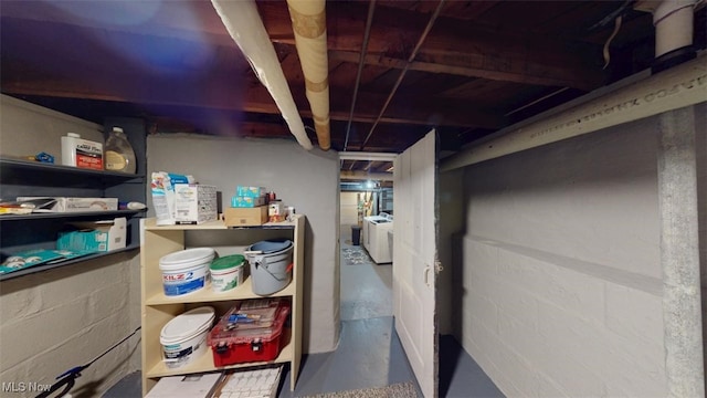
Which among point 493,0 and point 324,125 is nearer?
point 493,0

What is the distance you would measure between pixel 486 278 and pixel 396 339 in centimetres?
101

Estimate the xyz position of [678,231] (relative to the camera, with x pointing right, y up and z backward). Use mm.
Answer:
(973, -97, -605)

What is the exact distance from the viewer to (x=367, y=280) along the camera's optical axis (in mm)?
3229

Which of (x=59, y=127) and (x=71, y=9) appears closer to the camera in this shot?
(x=71, y=9)

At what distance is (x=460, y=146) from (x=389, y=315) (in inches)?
75.4

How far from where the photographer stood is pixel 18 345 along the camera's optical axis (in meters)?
1.00

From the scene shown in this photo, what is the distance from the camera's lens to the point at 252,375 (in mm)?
1382

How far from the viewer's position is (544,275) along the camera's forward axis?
1111mm

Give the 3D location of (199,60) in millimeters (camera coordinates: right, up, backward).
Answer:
(-759, 683, -997)

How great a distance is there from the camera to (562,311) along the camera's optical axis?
40.6 inches

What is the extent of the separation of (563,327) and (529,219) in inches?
23.0

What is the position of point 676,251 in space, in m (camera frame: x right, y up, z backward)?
(0.98, -0.16, -0.61)

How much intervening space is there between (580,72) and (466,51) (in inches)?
22.5

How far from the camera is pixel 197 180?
1.55m

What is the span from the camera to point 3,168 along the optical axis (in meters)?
0.98

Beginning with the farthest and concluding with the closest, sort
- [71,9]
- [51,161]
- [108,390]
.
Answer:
[108,390] → [51,161] → [71,9]

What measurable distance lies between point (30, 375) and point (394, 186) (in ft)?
8.25

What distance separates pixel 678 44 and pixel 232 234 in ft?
7.46

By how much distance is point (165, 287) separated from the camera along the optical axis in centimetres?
120

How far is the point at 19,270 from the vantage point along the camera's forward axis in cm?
94

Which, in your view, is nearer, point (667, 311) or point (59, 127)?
point (667, 311)

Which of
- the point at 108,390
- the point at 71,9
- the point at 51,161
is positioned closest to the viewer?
the point at 71,9
